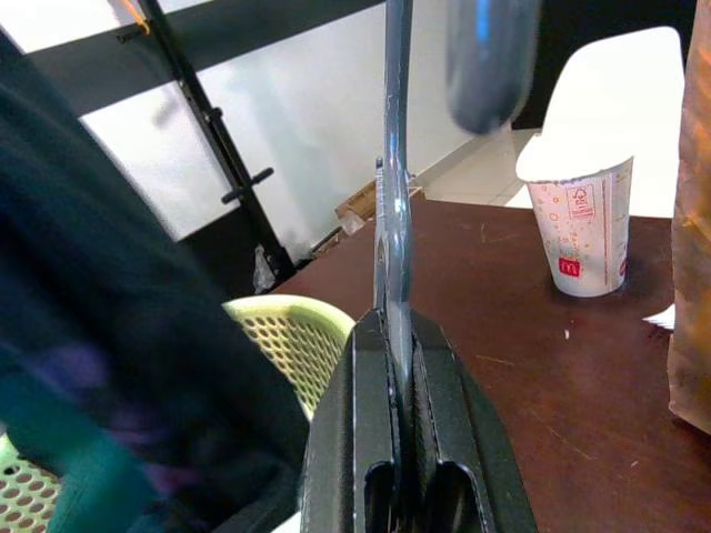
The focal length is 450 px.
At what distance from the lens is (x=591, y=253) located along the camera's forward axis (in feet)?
1.236

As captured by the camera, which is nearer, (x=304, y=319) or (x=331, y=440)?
(x=331, y=440)

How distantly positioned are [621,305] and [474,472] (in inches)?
14.63

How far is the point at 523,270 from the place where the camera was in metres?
0.465

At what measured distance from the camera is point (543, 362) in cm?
35.7

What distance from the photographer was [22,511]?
0.328 m

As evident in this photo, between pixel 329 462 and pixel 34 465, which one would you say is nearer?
pixel 329 462

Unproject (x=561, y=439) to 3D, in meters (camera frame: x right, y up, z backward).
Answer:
(0.132, -0.120, -0.297)

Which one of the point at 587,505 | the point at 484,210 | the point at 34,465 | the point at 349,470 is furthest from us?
the point at 484,210

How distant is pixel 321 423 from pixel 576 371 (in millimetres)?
318

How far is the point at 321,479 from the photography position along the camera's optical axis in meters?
0.065

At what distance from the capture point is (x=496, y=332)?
0.404 meters

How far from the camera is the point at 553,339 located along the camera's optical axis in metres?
0.374

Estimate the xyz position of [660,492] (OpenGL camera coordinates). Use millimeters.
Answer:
(165, -130, -250)

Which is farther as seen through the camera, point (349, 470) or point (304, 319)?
point (304, 319)

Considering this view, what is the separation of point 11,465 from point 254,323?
0.199 m

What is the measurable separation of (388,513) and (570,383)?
12.02 inches

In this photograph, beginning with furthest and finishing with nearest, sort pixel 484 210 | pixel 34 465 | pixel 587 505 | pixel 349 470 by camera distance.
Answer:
pixel 484 210 → pixel 34 465 → pixel 587 505 → pixel 349 470

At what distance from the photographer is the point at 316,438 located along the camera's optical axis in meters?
0.072

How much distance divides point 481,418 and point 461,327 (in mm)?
363

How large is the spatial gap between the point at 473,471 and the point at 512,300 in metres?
0.390

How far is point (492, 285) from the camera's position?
46.1 cm

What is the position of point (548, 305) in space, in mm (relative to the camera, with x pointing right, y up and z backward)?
(170, -44, -410)
